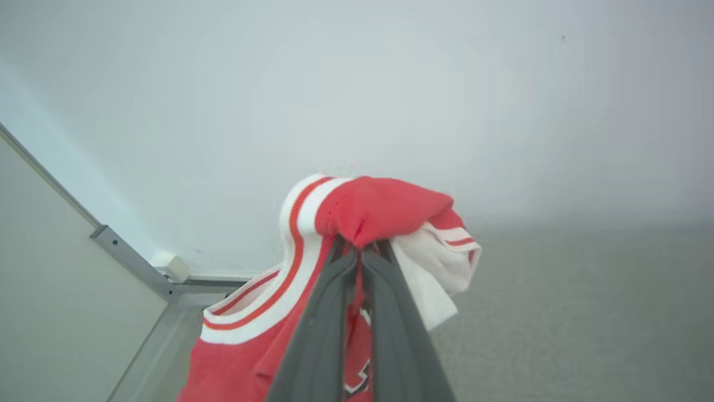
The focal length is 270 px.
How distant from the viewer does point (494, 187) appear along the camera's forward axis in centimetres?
51.5

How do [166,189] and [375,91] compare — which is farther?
[166,189]

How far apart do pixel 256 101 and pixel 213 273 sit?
621 millimetres

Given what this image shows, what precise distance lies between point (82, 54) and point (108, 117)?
116 millimetres

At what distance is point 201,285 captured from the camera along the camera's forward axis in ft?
2.805

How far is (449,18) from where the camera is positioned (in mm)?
347

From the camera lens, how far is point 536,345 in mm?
260

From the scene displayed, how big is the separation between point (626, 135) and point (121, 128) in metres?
0.915

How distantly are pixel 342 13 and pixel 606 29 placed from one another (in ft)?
1.130

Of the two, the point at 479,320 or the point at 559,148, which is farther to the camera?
the point at 559,148

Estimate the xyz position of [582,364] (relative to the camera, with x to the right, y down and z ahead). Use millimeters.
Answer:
(207, 140, 239)

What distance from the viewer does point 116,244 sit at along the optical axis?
2.121ft

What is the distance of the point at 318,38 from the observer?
1.257 feet

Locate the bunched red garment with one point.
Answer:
(385,207)

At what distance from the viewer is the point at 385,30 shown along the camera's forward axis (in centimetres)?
36.8

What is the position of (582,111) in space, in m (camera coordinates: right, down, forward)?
(0.344, -0.155, 0.399)

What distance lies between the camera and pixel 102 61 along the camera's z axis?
0.438 metres

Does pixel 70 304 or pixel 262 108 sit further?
pixel 70 304
